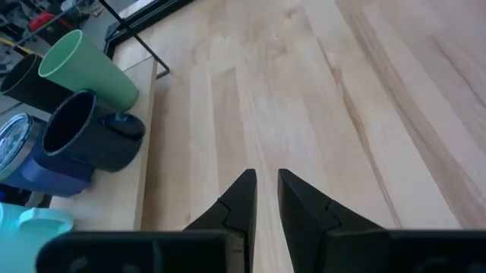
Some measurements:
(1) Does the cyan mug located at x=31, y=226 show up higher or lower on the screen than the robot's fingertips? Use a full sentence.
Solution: The cyan mug located at x=31, y=226 is lower in the image.
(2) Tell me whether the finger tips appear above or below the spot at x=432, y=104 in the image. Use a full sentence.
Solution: In the image, the finger tips are below the spot at x=432, y=104.
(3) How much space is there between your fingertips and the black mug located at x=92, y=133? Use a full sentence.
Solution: Right now, the black mug located at x=92, y=133 is 28.3cm from the gripper tips.
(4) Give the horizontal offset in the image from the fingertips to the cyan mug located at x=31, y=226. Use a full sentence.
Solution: Seen from the wrist camera, the cyan mug located at x=31, y=226 is offset from the fingertips by 26.7cm to the left.
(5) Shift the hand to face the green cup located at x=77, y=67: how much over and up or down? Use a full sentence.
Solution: To face the green cup located at x=77, y=67 head-on, the hand should translate 24.2cm to the left and 3.4cm up.
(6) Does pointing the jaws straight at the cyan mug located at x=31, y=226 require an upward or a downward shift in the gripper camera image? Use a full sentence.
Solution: Judging by the wrist camera, the tool tip reaches alignment with the cyan mug located at x=31, y=226 by moving down.
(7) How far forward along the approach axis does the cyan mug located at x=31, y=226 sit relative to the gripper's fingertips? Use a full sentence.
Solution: Projected onto the approach axis, the distance from the fingertips to the cyan mug located at x=31, y=226 comes to 14.2cm.
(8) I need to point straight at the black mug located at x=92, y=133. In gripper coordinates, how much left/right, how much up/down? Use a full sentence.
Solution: Aligning the claw with the black mug located at x=92, y=133 in the gripper's own frame takes 20.2cm to the left and 4.3cm down.
